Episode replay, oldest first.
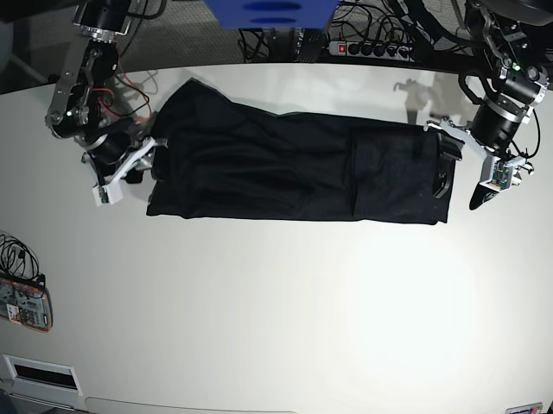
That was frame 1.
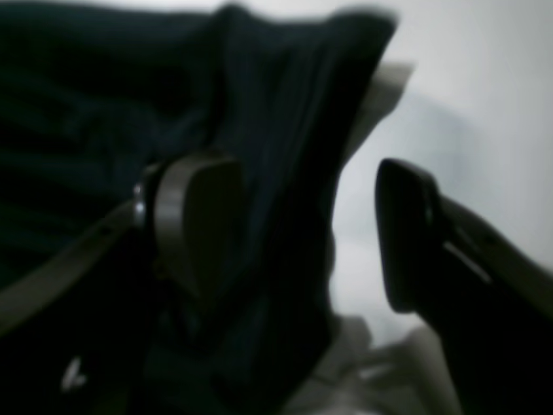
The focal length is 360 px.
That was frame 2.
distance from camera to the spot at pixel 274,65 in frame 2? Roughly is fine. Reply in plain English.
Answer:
The camera is 0.15 m from the spot at pixel 274,65 in frame 2.
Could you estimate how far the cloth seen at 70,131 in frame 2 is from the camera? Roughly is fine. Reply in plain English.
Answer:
Around 0.19 m.
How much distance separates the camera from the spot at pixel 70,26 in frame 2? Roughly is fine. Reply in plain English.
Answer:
0.19 m from the camera.
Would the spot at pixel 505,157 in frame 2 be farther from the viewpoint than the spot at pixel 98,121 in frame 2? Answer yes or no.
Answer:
No.
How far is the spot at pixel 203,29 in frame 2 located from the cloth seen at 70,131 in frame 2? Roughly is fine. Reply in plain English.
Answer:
Around 0.08 m.
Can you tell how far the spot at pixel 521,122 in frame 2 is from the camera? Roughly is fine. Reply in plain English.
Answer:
0.15 m from the camera.
